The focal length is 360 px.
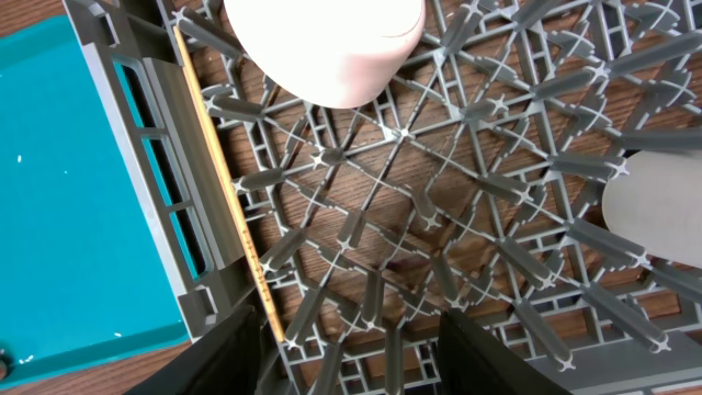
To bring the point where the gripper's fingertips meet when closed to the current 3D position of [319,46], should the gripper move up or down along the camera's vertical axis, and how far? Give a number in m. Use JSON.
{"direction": "up", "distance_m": 0.108}

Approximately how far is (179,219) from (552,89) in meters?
0.272

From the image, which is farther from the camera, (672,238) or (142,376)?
(142,376)

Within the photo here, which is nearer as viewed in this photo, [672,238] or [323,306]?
[672,238]

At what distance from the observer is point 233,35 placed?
0.949 ft

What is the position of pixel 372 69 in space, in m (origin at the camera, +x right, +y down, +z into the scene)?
(0.013, -0.067, 0.188)

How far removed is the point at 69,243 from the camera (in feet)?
1.110

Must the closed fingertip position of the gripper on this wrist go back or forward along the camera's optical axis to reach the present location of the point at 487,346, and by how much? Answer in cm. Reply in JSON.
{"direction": "back", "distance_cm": 2.4}

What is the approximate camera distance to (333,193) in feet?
0.981

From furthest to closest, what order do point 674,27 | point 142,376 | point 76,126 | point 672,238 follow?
point 142,376, point 76,126, point 674,27, point 672,238

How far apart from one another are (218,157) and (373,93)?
13.9cm

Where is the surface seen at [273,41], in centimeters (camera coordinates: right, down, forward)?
(-3.8, -7.9, 18.1)

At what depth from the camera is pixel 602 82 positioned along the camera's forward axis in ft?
0.829

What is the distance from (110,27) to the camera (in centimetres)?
22.6

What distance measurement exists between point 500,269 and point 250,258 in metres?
0.203

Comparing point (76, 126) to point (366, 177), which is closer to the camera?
point (366, 177)

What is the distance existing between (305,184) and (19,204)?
284mm

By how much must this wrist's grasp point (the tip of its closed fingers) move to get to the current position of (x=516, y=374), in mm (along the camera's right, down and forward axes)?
(29, -4, -34)

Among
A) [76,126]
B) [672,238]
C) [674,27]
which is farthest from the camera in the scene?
[76,126]

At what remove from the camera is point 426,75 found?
0.273 metres

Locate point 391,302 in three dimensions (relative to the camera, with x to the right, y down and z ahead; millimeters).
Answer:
(37, 92, 306)

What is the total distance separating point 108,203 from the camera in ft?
1.076

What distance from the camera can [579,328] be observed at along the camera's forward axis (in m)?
0.288

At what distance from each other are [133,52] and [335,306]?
247mm

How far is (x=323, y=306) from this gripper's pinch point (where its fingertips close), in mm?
229

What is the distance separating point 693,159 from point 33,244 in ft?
1.727

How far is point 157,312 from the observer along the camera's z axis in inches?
13.30
